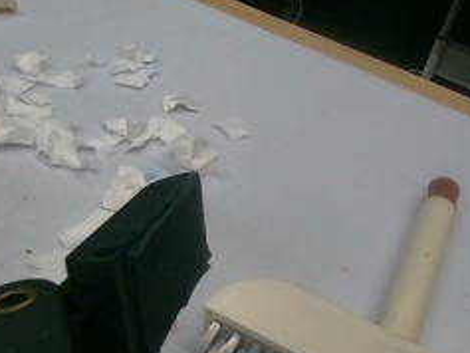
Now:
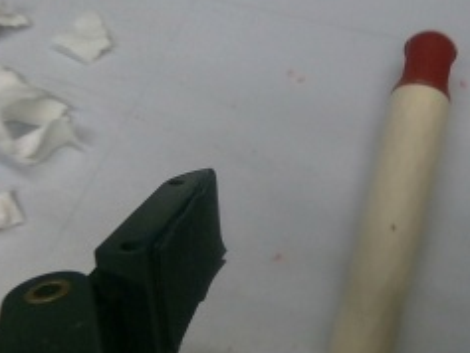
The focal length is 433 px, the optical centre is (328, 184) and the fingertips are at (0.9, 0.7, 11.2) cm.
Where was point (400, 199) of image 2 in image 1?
[430, 246]
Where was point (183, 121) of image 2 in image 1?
[289, 185]
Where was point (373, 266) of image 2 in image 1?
[415, 272]
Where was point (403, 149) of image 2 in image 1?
[432, 223]
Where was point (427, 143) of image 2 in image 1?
[445, 224]
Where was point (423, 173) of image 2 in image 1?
[442, 239]
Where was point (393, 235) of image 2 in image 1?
[427, 258]
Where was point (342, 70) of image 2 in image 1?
[389, 187]
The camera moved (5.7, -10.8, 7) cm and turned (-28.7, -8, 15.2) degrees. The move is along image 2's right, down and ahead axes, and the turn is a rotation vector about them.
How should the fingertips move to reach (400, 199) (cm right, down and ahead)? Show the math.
Match in image 1: (430, 246)
Lens distortion: small
Without the rotation = (430, 246) rotated by (28.7, 8, -15.2) degrees = (491, -21)
Disparity in y = -21 - 199 = -220 px
Pixels from centre = -21 - 184 = -205 px
Depth = (focal length * move down - pixels from centre * move ahead) / disparity = (433 * (-10.8) - (-205) * 7) / (-220) = (-4676.4 - (-1435)) / (-220) = -3241.4 / (-220) = 14.7 cm
Right of the camera = (x - centre x) * depth / focal length = (400 - 328) * 14.7 / 433 = 2.4 cm
Down from the camera = (y - centre y) * depth / focal length = (199 - 184) * 14.7 / 433 = 0.5 cm
From the fingertips = (right, down, depth) - fingertips = (2.4, 0.5, 14.7) - (0.9, 0.7, 11.2) = (1.5, -0.2, 3.5) cm
Between the fingers? no
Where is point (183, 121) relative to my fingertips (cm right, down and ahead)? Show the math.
Match in image 1: (289, 185)
Lens distortion: small
Without the rotation = (289, 185) rotated by (28.7, 8, -15.2) degrees = (319, -45)
Disparity in y = -45 - 121 = -166 px
Pixels from centre = -45 - 184 = -229 px
Depth = (focal length * move down - pixels from centre * move ahead) / disparity = (433 * (-10.8) - (-229) * 7) / (-166) = (-4676.4 - (-1603)) / (-166) = -3073.4 / (-166) = 18.5 cm
Right of the camera = (x - centre x) * depth / focal length = (183 - 328) * 18.5 / 433 = -6.2 cm
Down from the camera = (y - centre y) * depth / focal length = (121 - 184) * 18.5 / 433 = -2.7 cm
From the fingertips = (right, down, depth) - fingertips = (-6.2, -2.7, 18.5) - (0.9, 0.7, 11.2) = (-7.1, -3.4, 7.3) cm
Between the fingers? no
